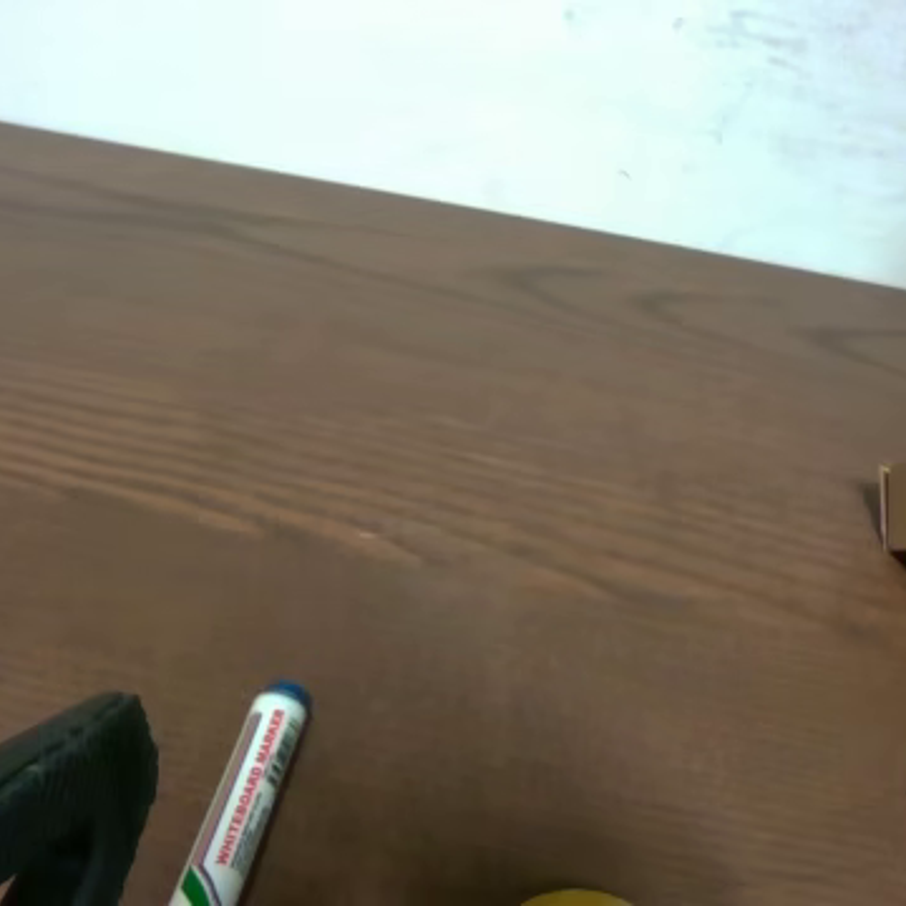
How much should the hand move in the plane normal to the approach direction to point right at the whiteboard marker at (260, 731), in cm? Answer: left by 7.6cm, down by 10.1cm
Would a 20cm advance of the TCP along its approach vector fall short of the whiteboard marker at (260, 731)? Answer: no
